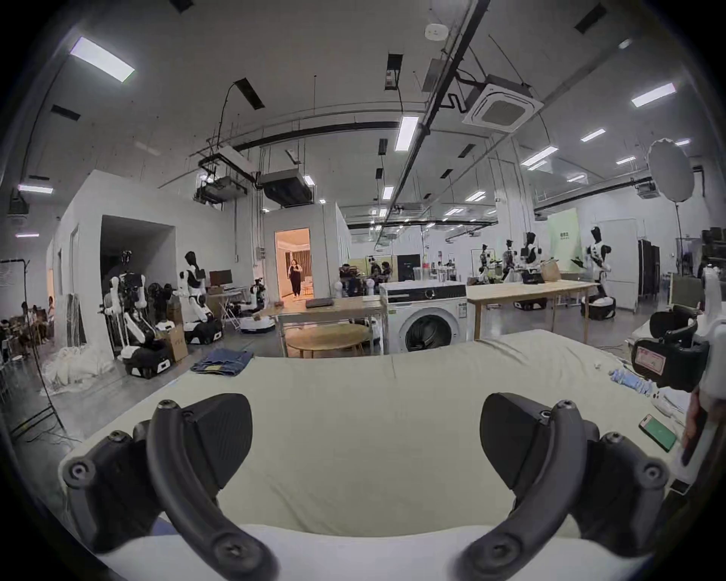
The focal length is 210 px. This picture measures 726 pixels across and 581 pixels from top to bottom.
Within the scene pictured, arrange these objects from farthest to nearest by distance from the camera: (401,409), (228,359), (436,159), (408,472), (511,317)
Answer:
(436,159)
(511,317)
(228,359)
(401,409)
(408,472)

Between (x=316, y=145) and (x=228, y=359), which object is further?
(x=316, y=145)

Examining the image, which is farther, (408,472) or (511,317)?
(511,317)

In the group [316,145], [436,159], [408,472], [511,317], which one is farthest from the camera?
[436,159]

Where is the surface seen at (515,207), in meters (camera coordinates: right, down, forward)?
(4.584, -2.536, 5.116)

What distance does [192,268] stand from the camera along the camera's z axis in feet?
9.157

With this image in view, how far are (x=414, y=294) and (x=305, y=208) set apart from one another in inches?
220.62

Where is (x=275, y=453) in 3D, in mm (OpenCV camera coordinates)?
(-211, 387, 391)

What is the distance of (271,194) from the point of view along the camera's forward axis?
486.7 centimetres

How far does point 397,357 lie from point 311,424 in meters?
0.551

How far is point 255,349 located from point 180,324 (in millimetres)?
1184

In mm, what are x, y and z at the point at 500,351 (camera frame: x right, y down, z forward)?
(632, 279, 846)

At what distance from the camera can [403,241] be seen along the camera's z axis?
320.25 inches

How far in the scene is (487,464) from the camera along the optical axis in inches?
12.12

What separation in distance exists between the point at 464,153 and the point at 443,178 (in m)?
2.116

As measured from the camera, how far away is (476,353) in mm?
880

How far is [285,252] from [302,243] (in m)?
0.630

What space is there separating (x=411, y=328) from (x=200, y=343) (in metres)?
3.280

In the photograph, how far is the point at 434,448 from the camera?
39.4 cm

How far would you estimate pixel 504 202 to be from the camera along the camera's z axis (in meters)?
5.305

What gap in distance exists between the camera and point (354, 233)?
27.055 feet

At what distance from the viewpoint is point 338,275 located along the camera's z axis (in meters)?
6.253

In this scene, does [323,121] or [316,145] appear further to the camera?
[316,145]
